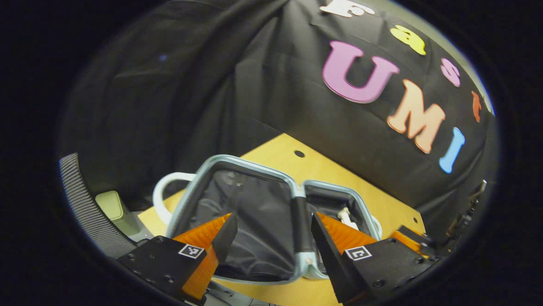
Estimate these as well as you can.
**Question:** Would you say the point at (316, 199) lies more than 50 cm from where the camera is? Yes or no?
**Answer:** no

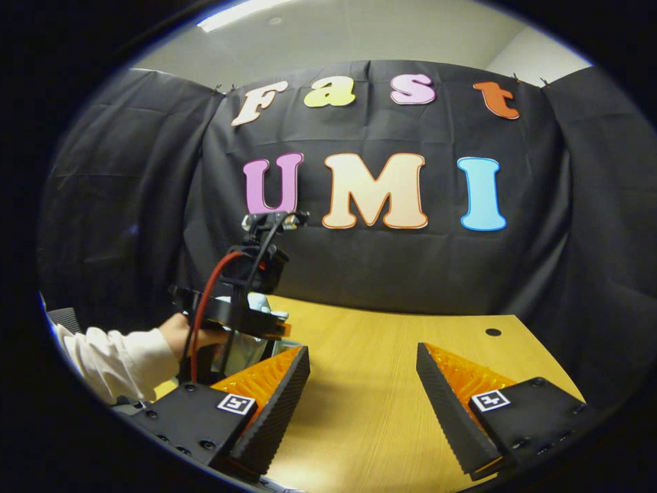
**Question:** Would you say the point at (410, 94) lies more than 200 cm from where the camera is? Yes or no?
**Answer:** no

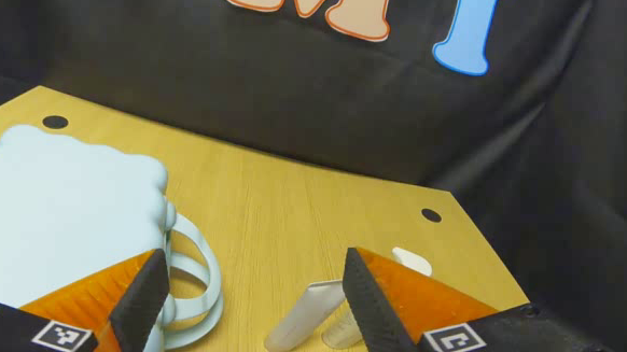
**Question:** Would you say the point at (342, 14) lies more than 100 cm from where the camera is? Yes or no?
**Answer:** no

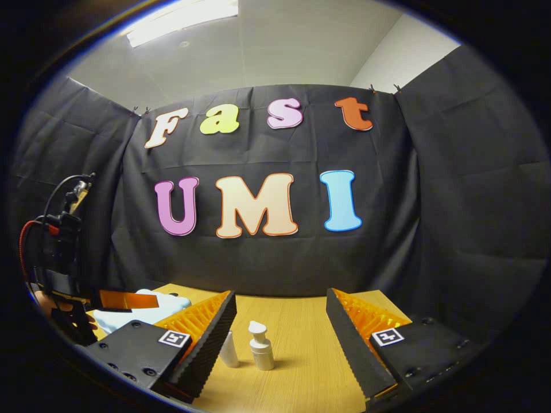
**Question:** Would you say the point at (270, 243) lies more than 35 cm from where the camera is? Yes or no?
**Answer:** yes

